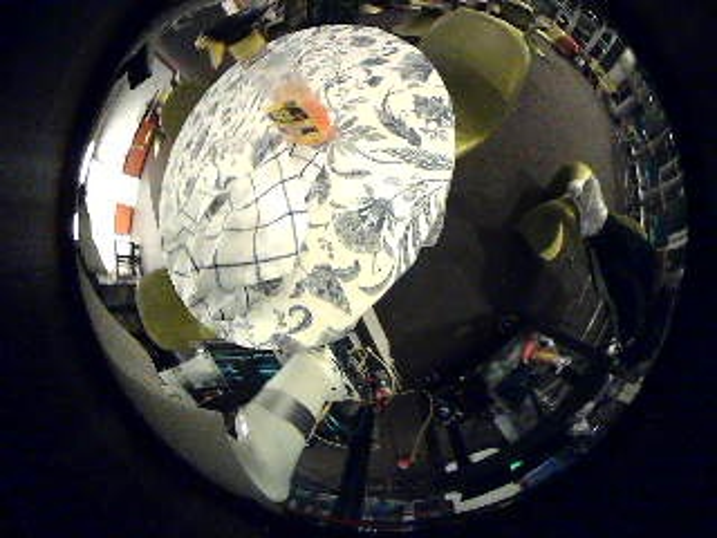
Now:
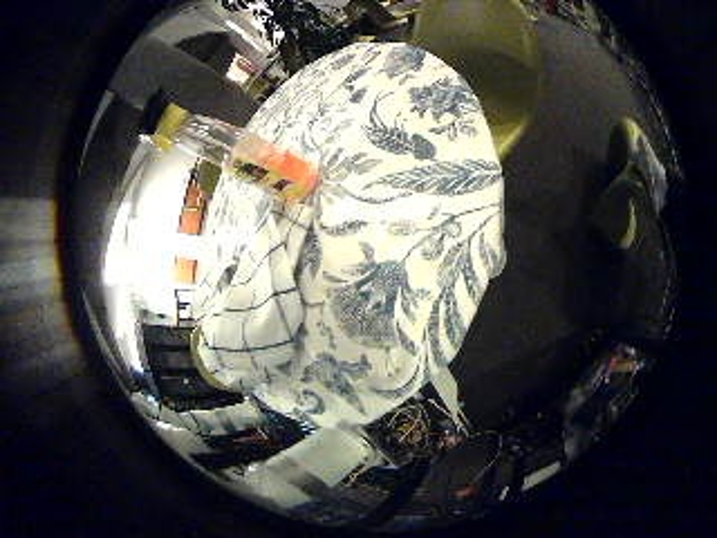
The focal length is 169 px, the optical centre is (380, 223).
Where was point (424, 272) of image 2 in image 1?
[403, 207]
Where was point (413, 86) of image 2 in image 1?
[417, 93]
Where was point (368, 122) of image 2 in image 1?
[380, 106]
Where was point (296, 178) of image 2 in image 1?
[322, 128]
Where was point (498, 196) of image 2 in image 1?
[449, 177]
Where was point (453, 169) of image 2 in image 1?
[429, 155]
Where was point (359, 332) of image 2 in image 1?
[356, 243]
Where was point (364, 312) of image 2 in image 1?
[361, 228]
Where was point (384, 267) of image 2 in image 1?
[379, 201]
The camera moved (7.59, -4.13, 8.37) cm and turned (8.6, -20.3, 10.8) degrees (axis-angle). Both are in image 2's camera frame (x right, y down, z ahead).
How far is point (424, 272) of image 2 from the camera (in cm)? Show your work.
Same point in image 1: (403, 207)
Lens distortion: small
Corrected for the turn = (403, 207) rotated by (-8.6, 20.3, -10.8) degrees = (468, 222)
Disparity in y = 222 - 272 = -50 px
Pixels from centre = 222 - 223 = -1 px
Depth = (focal length × move down - pixels from centre × move ahead) / disparity = (169 × (-4.13) - (-1) × 8.37) / (-50) = (-697.97 - (-8.37)) / (-50) = -689.6 / (-50) = 13.8 cm
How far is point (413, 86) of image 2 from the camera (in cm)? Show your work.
Same point in image 1: (417, 93)
Lens distortion: too large to triangulate
Estimated depth ≈ 18.0 cm
